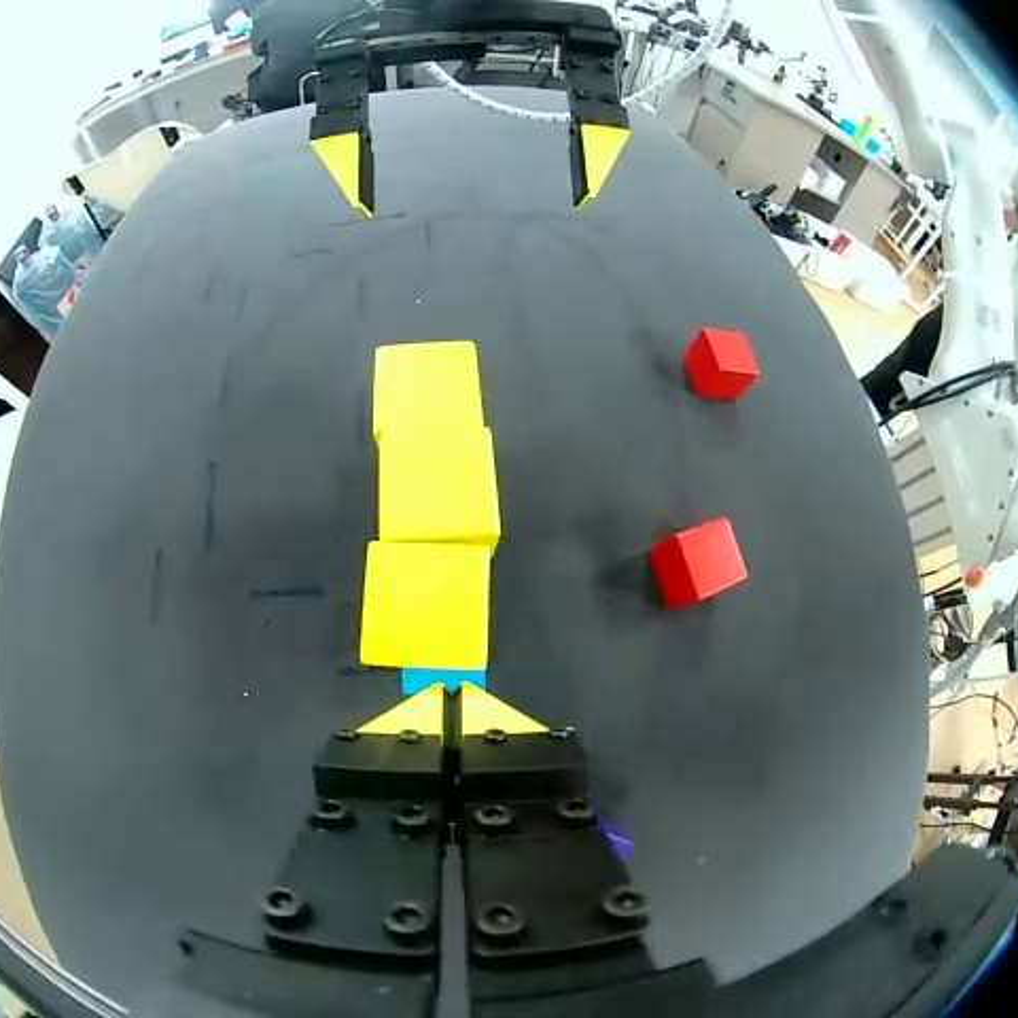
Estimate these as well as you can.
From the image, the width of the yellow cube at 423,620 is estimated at 30 mm.
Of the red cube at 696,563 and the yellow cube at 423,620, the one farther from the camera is the red cube.
